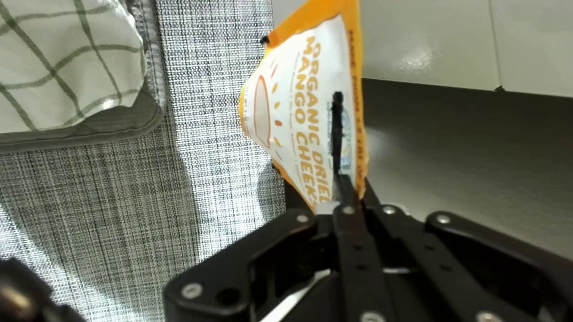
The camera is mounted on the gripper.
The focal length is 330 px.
the spot at pixel [149, 165] distance to camera ... 32.0 cm
closest to lens, the spot at pixel [78, 109] or the spot at pixel [197, 226] ... the spot at pixel [78, 109]
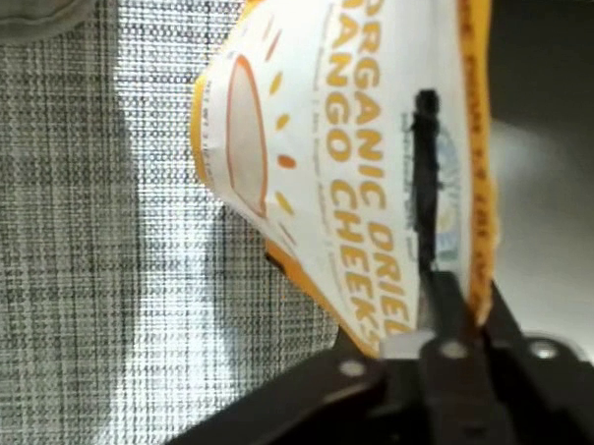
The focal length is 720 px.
the spot at pixel [448, 148] distance to camera ... 14.3 cm
closest to lens, the spot at pixel [347, 281] or the spot at pixel [100, 204] ... the spot at pixel [347, 281]
